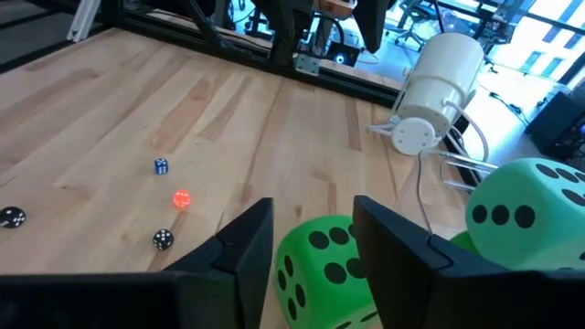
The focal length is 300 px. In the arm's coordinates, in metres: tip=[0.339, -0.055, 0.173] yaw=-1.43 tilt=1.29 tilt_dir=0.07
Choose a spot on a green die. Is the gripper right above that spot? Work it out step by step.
Green die: pixel (525, 213)
Where the gripper would land: below the picture
Gap right in the picture ≈ 0.179 m
Gap up in the picture ≈ 0.078 m
Picture right, in the arm's axes = (cos(yaw), sin(yaw)) = (cos(-1.43), sin(-1.43)) = (0.140, -0.990)
Picture up, in the arm's axes = (-sin(yaw), cos(yaw)) = (0.990, 0.140)
Move = gap right * picture right + gap up * picture up = 0.179 * (0.140, -0.990) + 0.078 * (0.990, 0.140) = (0.102, -0.166) m
New position = tip + move = (0.339, -0.055) + (0.102, -0.166) = (0.441, -0.221) m
Length of the move = sqrt(0.102^2 + (-0.166)^2) = 0.195 m
Lined up (within 0.02 m)? 0.195 >= 0.02, so no
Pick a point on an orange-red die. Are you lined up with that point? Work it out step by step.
Orange-red die: pixel (181, 197)
Where the gripper would land: below the picture
Gap right in the picture ≈ -0.093 m
Gap up in the picture ≈ 0.157 m
Picture right, in the arm's axes = (cos(yaw), sin(yaw)) = (cos(-1.43), sin(-1.43)) = (0.140, -0.990)
Picture up, in the arm's axes = (-sin(yaw), cos(yaw)) = (0.990, 0.140)
Move = gap right * picture right + gap up * picture up = -0.093 * (0.140, -0.990) + 0.157 * (0.990, 0.140) = (0.142, 0.114) m
New position = tip + move = (0.339, -0.055) + (0.142, 0.114) = (0.481, 0.059) m
Length of the move = sqrt(0.142^2 + 0.114^2) = 0.182 m
Lined up (within 0.02 m)? 0.182 >= 0.02, so no
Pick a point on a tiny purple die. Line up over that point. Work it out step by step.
Tiny purple die: pixel (161, 164)
Where the gripper would land: below the picture
Gap right in the picture ≈ -0.128 m
Gap up in the picture ≈ 0.200 m
Picture right, in the arm's axes = (cos(yaw), sin(yaw)) = (cos(-1.43), sin(-1.43)) = (0.140, -0.990)
Picture up, in the arm's axes = (-sin(yaw), cos(yaw)) = (0.990, 0.140)
Move = gap right * picture right + gap up * picture up = -0.128 * (0.140, -0.990) + 0.200 * (0.990, 0.140) = (0.180, 0.155) m
New position = tip + move = (0.339, -0.055) + (0.180, 0.155) = (0.519, 0.100) m
Length of the move = sqrt(0.180^2 + 0.155^2) = 0.238 m
Lined up already (within 0.02 m)? 0.238 >= 0.02, so no
